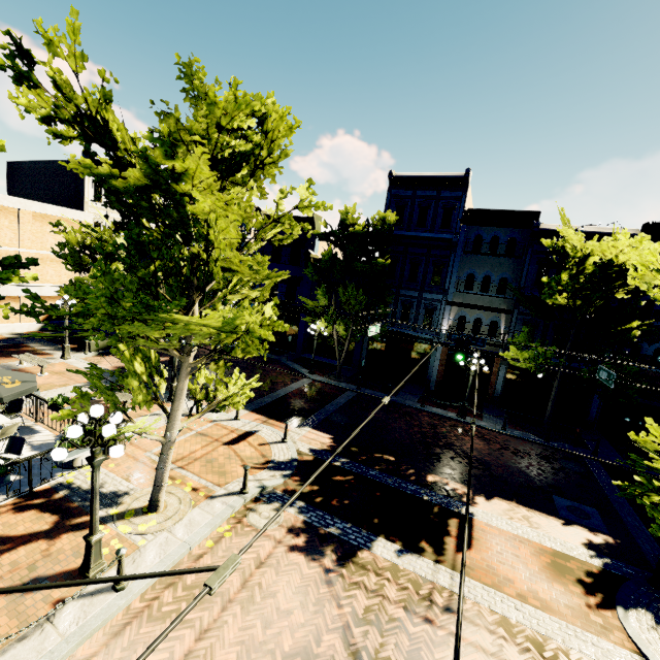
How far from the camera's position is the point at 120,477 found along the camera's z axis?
32.4 feet

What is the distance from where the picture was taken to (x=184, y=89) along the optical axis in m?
5.50

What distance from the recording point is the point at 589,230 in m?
18.3

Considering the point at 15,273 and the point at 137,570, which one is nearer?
the point at 15,273

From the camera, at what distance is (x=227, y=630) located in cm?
632

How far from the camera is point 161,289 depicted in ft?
27.8

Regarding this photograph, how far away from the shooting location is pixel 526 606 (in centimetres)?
766

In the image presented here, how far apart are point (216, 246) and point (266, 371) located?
17794mm

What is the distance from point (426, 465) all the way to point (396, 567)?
5.47 metres

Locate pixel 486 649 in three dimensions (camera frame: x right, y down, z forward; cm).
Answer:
(314, 641, 663)

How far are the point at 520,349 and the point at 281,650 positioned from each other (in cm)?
1722

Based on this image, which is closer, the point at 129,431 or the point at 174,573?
the point at 174,573

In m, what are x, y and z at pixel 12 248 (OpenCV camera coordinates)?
(-21.23, -5.49, 22.09)

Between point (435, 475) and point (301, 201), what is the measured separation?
36.0ft

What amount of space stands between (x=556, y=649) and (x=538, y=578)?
6.09 feet

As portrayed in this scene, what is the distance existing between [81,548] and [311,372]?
622 inches

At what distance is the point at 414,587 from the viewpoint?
7777mm

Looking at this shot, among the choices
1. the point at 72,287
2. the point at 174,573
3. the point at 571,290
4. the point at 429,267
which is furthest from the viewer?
the point at 429,267

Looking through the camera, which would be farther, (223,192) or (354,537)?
(354,537)

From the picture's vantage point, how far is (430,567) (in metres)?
8.38

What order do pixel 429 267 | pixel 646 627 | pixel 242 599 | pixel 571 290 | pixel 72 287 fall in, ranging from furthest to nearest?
pixel 429 267, pixel 571 290, pixel 646 627, pixel 242 599, pixel 72 287

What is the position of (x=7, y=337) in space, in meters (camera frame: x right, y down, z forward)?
(-21.01, 0.50, 21.52)

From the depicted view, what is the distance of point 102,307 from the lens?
5285mm
